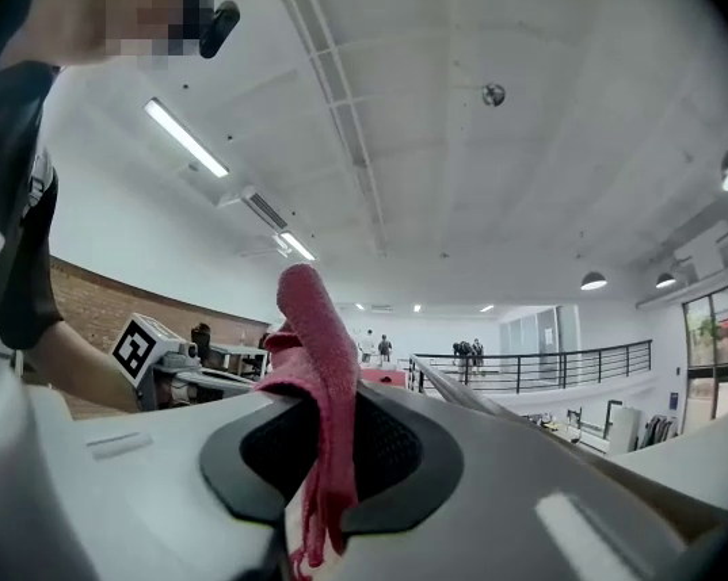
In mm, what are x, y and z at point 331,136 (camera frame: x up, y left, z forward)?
(1862, 354, 2071)

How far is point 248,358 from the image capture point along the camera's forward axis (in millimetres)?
3914

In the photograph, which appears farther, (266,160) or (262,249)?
(262,249)

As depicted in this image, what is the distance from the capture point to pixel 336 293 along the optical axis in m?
4.987

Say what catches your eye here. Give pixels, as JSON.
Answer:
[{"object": "cloth", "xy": [319, 393]}]

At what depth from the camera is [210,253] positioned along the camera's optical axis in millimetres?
3136

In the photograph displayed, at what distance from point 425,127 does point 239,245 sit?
13.013ft

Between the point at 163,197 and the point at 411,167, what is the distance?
3.829 m

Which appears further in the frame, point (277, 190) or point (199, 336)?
point (277, 190)

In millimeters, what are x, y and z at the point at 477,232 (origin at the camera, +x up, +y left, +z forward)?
(1151, -2316, 3818)

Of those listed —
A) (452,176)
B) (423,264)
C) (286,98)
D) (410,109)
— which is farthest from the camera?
(423,264)

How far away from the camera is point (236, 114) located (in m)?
1.622

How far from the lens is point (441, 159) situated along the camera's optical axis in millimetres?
2430

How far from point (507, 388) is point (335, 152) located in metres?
5.421

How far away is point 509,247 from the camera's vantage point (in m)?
4.054

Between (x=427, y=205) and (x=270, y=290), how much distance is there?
411.3cm

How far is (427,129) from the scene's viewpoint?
2037mm

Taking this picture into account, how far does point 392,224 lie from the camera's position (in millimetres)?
3918
